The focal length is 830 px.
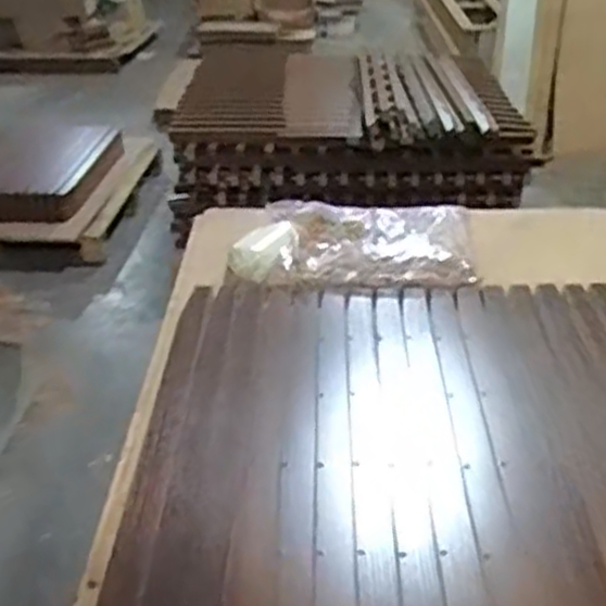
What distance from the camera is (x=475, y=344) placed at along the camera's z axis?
1122 mm

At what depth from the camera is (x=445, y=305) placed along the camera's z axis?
47.98 inches

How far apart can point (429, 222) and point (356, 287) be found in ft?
0.648

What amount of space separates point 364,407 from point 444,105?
6.257ft

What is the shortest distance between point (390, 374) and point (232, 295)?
290 millimetres

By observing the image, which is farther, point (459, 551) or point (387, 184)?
point (387, 184)

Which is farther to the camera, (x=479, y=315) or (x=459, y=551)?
(x=479, y=315)

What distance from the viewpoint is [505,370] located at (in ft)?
3.440

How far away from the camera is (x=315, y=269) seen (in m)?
1.274

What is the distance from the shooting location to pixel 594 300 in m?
1.211

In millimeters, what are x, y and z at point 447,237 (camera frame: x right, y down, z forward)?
(229, -103, 1318)

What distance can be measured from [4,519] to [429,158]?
5.345 feet

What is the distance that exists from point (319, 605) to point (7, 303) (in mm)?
1769

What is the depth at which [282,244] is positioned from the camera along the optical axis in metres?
1.292

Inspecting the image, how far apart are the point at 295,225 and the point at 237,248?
0.434 feet

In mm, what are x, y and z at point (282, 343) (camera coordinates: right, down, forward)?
(-27, 56, 1132)

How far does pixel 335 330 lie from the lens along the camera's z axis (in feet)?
3.776

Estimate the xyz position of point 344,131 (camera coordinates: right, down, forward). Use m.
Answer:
(0.128, -0.522, 2.564)

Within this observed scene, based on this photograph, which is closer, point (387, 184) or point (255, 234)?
point (255, 234)

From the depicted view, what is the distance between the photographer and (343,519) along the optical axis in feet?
2.709

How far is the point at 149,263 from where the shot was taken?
2.925 metres

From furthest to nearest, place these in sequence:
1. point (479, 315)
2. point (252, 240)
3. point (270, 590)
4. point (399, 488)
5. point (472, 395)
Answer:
point (252, 240), point (479, 315), point (472, 395), point (399, 488), point (270, 590)

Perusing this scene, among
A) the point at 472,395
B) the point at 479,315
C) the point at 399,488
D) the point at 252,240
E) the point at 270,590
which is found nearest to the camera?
the point at 270,590
